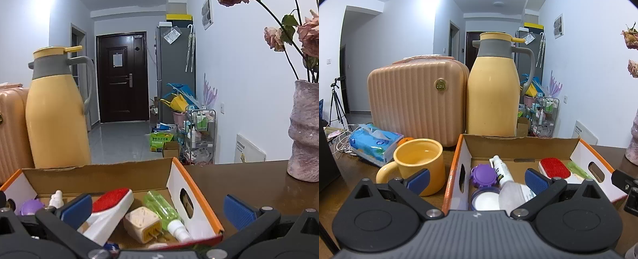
- Tell me which of the surface at (308,163) and the surface at (138,22) is more distant from the lens. Answer in a sentence.
- It's the surface at (138,22).
- How far is the tabletop seen at (279,196) from me, looking through this camera? Tell me briefly.
- About 35.3 centimeters from the camera.
- Estimate the camera's range to the surface at (15,209). Tell me briefly.
- 27.7 centimeters, roughly.
- depth from camera for the surface at (56,8)
Answer in a sentence.
- I'd say 230.1 centimeters.
